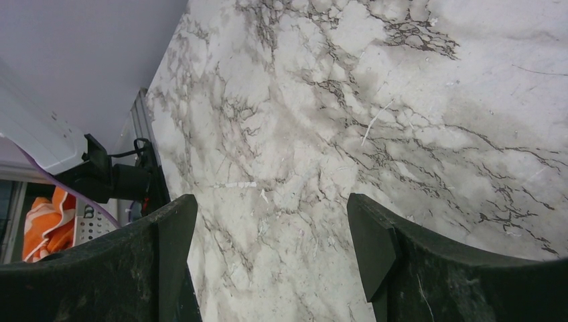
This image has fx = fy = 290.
Input: Guess how far the point at (230, 155) is from the lens. Report lengths in centimetres.
Output: 37.3 cm
Input: What's the camera depth reading for the point at (374, 161)? Report lengths in centimetres.
Output: 22.6 cm
Input: Need to know the nearer one: the point at (550, 90) or the point at (341, 164).
Output: the point at (550, 90)
Input: From the camera's point of view, how much farther is the point at (41, 153) than the point at (266, 243)? Report lengths in centimetres.
Output: 9.9 cm
Input: Guess how far the point at (437, 240) is from the lens. Report lengths in centimetres.
Output: 8.5 cm
